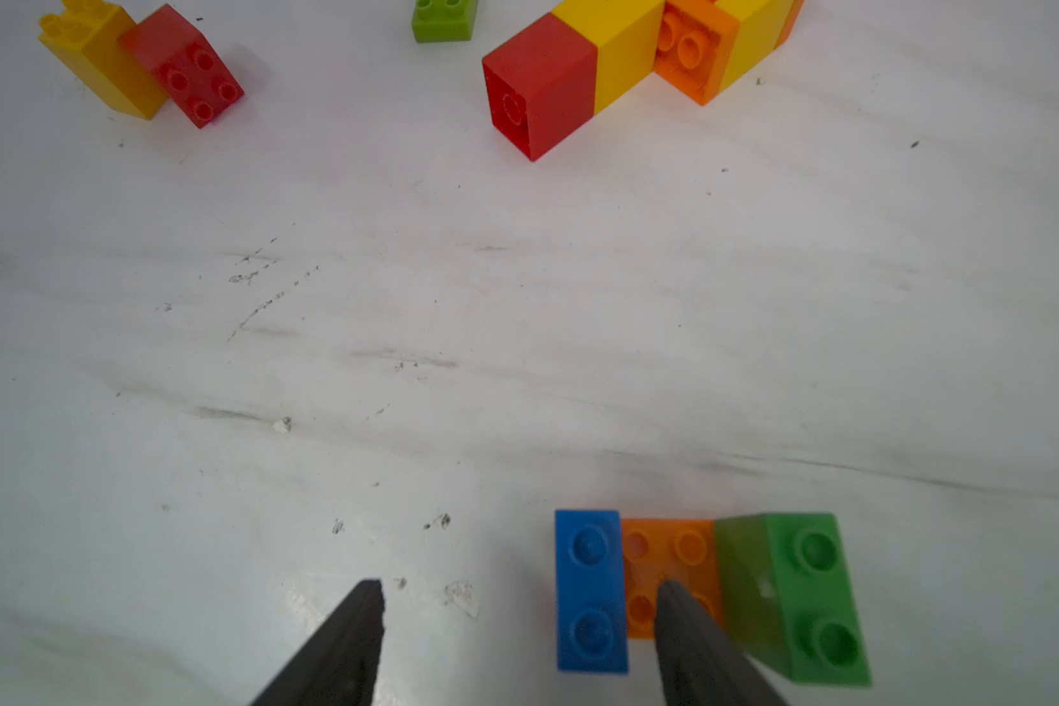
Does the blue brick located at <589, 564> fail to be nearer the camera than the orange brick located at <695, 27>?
no

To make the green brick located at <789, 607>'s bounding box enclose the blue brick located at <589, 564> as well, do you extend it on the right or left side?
left

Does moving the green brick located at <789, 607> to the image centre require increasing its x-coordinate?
no

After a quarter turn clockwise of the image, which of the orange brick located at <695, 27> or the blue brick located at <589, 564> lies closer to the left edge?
the blue brick

